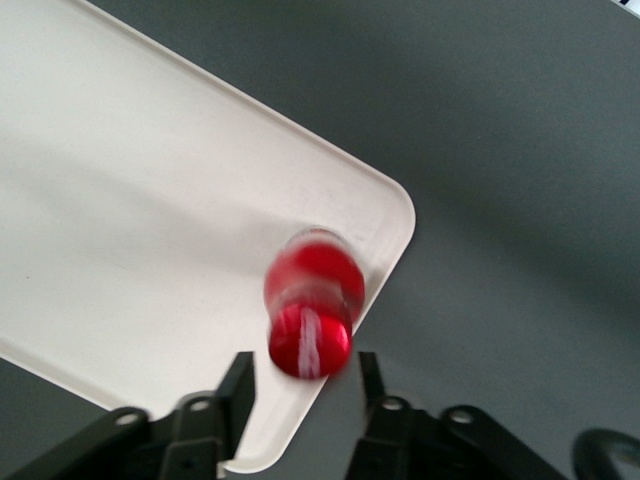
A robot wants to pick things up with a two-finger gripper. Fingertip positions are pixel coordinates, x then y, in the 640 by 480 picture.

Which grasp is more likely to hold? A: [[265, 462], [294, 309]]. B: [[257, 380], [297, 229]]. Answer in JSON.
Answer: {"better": "B", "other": "finger_hits_object"}

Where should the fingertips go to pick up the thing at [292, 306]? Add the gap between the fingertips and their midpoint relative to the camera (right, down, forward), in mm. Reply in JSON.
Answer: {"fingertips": [[245, 317], [374, 313]], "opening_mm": 52, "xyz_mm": [-6, 30, 155]}

